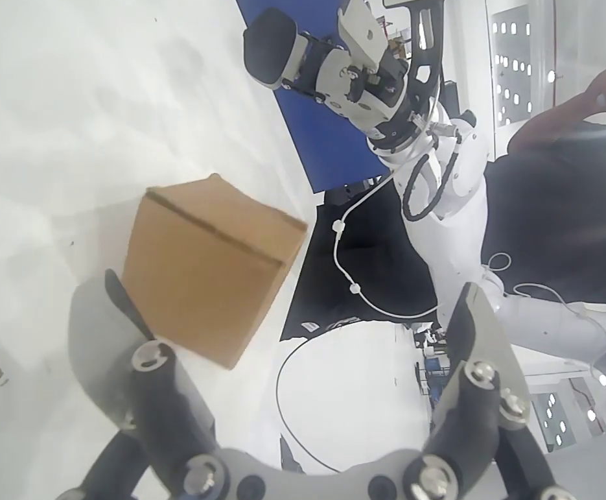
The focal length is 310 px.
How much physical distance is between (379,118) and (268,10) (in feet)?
0.428

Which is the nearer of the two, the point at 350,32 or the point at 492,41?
the point at 350,32

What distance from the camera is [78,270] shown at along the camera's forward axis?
0.616 ft

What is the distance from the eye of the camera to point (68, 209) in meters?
0.192

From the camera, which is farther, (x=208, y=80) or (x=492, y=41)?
(x=492, y=41)

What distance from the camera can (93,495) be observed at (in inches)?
2.59

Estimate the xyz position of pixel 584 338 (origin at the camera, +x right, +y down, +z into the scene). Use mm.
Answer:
(445, 138, 436)

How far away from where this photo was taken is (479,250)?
466 millimetres

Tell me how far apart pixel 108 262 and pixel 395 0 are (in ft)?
1.041

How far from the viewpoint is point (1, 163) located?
164 mm

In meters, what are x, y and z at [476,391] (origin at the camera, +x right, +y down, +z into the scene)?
(0.044, 0.036, 0.073)

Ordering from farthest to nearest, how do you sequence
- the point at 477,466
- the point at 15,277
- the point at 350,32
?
the point at 350,32, the point at 15,277, the point at 477,466

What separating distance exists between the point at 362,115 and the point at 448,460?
0.283 meters

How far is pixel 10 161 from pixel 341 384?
2710 millimetres

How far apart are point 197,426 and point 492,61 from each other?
802.8 centimetres

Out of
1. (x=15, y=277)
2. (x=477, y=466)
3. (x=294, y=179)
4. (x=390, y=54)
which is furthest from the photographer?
(x=294, y=179)

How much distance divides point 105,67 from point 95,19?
0.038 metres

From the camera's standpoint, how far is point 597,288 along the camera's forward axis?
0.521 metres

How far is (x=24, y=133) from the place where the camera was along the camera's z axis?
7.02 inches

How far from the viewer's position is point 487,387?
0.240 ft

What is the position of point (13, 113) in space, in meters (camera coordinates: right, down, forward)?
(-0.161, -0.076, 0.175)

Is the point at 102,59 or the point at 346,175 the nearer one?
the point at 102,59

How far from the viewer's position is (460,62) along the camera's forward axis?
621.1 centimetres
